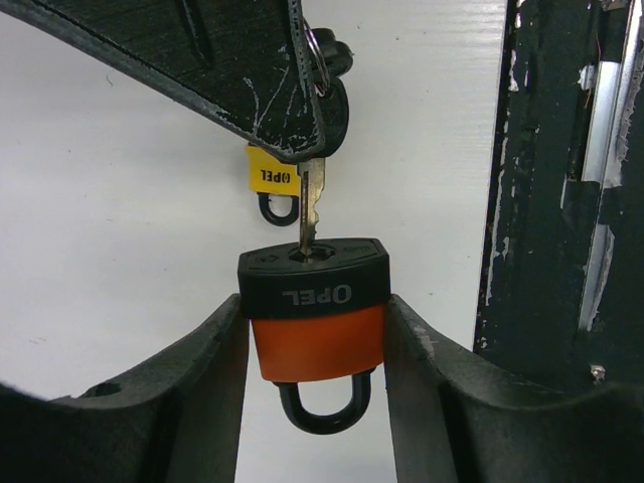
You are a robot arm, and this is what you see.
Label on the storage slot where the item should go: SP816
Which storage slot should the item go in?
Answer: The item should go in slot SP816.
Tell me how much more distant point 71,51 is than point 285,362. Answer in mm. Format: JSON
Answer: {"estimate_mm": 234}
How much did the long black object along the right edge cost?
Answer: The photo doesn't show what it cost, so I can't tell.
Is point 155,358 nearer to the camera than point 207,162, or the other way round? Format: JSON
Answer: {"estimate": "point 155,358"}
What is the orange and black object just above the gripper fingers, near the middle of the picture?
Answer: A padlock
Range to the orange padlock at 317,337? Answer in mm. Format: JSON
Answer: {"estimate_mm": 129}
Quick one: depth of point 260,345? Answer in mm. Format: JSON
Answer: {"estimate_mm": 135}
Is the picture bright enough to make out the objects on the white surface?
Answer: Yes, the light is good enough to see the objects clearly.
